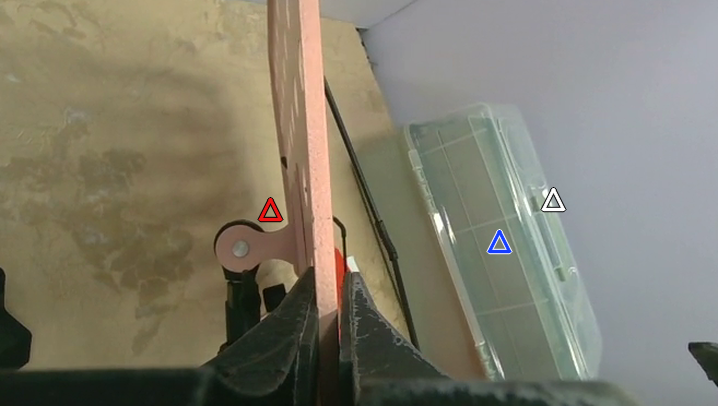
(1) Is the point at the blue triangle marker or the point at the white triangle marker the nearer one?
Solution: The point at the blue triangle marker
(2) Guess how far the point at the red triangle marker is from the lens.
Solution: 530 mm
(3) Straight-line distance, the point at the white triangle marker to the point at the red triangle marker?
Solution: 502 mm
